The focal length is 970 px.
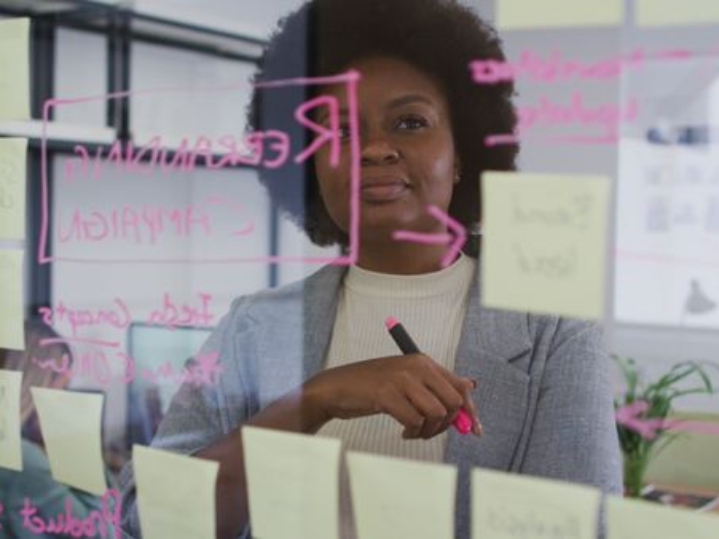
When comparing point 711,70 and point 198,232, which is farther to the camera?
point 198,232

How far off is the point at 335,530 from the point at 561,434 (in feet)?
0.75

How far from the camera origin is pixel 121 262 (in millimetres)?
1017

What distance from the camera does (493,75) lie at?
31.6 inches

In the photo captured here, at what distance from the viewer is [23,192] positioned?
1.06 meters

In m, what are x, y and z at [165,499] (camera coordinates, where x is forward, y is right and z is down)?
(0.99, -0.20, 0.24)

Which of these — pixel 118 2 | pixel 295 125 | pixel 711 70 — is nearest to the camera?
pixel 711 70

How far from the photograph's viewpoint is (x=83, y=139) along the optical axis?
3.28ft

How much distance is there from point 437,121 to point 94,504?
1.92ft

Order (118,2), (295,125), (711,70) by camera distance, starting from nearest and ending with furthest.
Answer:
(711,70) → (295,125) → (118,2)

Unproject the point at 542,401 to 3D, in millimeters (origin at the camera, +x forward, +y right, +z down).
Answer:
(839, 157, 113)

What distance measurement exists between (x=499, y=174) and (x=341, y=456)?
299mm

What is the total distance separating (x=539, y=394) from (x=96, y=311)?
0.49 meters

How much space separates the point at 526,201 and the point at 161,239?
0.40 metres

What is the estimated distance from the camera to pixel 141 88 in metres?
0.99

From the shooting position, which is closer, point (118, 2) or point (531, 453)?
point (531, 453)

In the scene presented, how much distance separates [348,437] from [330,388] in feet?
0.16

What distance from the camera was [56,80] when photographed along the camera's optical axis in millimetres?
1050

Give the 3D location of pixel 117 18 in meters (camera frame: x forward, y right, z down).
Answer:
(1.13, -0.28, -0.29)

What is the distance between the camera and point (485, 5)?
810 millimetres

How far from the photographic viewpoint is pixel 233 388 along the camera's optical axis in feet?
3.18

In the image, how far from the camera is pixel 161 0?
1.05 meters
